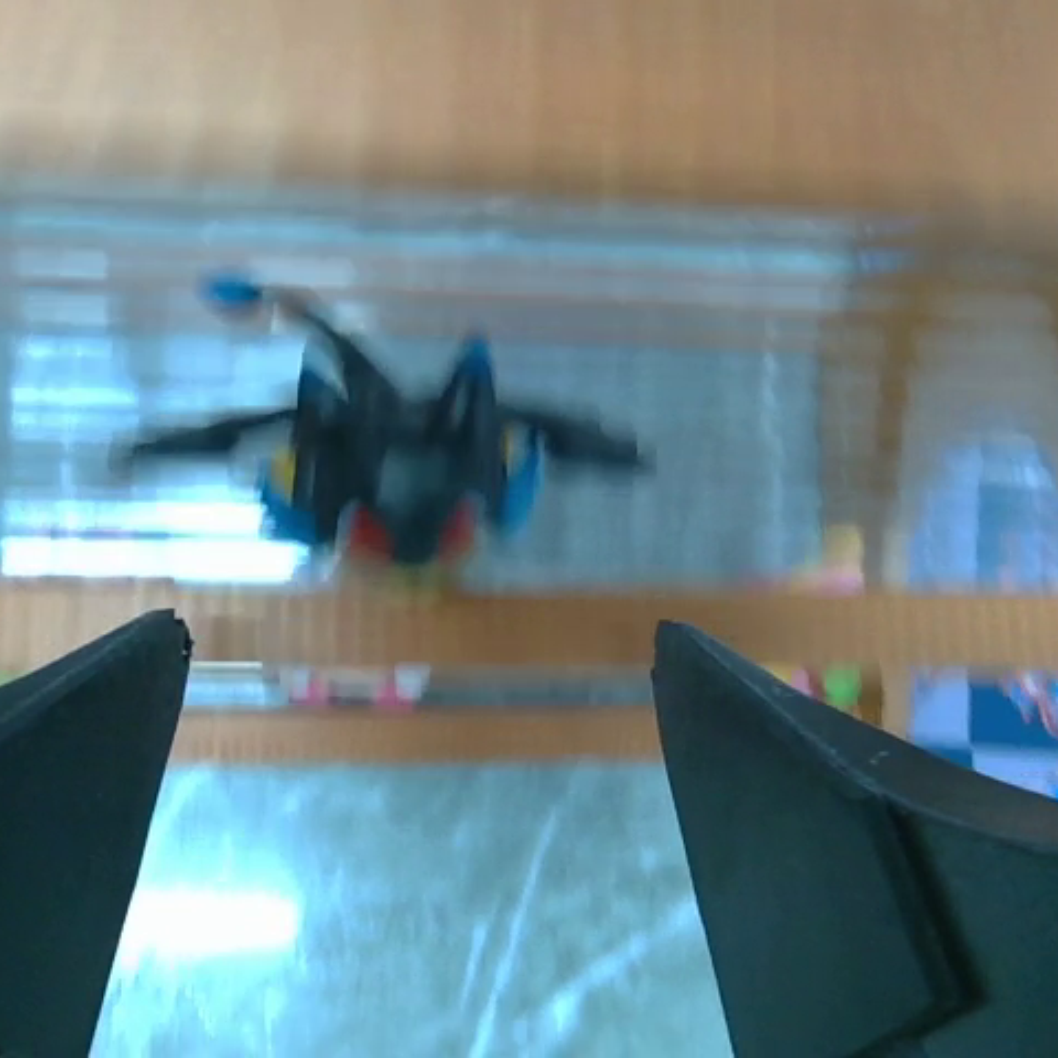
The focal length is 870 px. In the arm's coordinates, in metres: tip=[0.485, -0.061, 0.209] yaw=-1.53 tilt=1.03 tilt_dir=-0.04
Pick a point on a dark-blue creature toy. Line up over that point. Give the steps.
Dark-blue creature toy: pixel (391, 479)
Going straight down, the gripper lands at: (407, 640)
Offset right in the image ≈ -0.006 m
Offset up in the image ≈ 0.023 m
Image right, in the arm's axes = (cos(yaw), sin(yaw)) = (cos(-1.53), sin(-1.53)) = (0.041, -0.999)
Image up, in the arm's axes = (-sin(yaw), cos(yaw)) = (0.999, 0.041)
Move = offset right × image right + offset up × image up = -0.006 × (0.041, -0.999) + 0.023 × (0.999, 0.041) = (0.023, 0.007) m
New position = tip + move = (0.485, -0.061) + (0.023, 0.007) = (0.508, -0.054) m
Length of the move = √(0.023² + 0.007²) = 0.024 m
Already lined up (within 0.02 m)? 0.024 ≥ 0.02, so no
